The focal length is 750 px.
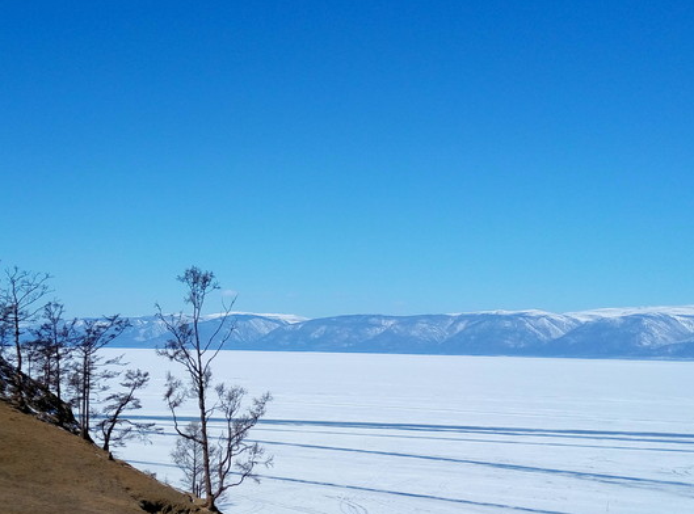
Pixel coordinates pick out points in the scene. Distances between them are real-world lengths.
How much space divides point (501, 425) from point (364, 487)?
32805 millimetres

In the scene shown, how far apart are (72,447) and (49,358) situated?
1324 centimetres

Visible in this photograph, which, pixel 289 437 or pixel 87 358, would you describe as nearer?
pixel 87 358

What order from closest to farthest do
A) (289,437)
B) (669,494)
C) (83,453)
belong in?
(83,453) → (669,494) → (289,437)

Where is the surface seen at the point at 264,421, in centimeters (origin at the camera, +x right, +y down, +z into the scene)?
(-828, 1647, 7331)

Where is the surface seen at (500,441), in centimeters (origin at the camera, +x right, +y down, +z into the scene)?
(1274, 1558, 6376)

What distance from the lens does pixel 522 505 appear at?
40.5 meters

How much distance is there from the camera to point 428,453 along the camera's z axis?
5677 cm

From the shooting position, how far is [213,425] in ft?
241

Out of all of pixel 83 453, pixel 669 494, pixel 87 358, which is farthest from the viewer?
pixel 669 494

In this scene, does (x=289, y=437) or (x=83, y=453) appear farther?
(x=289, y=437)

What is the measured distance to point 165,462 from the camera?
53.8 meters

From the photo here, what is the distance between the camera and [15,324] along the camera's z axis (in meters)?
37.0

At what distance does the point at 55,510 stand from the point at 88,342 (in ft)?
56.5

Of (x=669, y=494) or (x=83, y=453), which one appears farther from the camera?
(x=669, y=494)

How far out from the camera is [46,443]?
2558 centimetres

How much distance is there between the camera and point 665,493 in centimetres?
4328

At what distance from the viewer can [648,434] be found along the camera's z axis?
68329 millimetres

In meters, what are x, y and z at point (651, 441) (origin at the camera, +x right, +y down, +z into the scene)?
(25.01, 15.43, 64.30)

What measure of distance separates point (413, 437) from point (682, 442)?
21606mm

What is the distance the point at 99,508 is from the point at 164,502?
149 inches

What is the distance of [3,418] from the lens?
2662 centimetres

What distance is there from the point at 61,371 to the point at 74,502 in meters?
19.8
